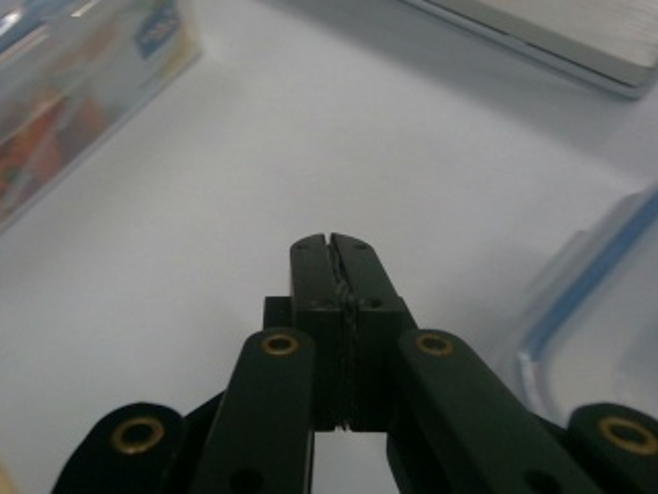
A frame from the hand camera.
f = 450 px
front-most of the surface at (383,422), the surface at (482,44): surface at (383,422)
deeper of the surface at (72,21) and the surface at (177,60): surface at (177,60)
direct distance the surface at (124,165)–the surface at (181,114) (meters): 0.038
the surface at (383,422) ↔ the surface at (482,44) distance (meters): 0.211
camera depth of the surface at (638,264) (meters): 0.172
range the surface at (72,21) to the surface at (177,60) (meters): 0.061
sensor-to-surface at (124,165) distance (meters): 0.194
